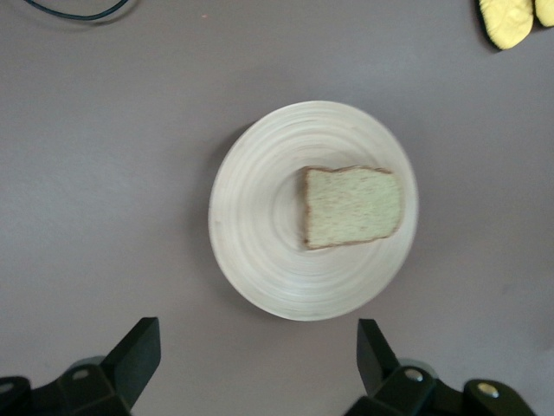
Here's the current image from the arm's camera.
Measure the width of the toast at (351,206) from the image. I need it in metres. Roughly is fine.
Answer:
0.14 metres wide.
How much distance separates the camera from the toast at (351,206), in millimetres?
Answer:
About 479 millimetres.
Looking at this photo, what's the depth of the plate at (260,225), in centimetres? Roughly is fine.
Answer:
Estimated at 47 centimetres.
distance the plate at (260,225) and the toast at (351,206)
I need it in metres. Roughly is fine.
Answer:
Looks like 0.13 metres.
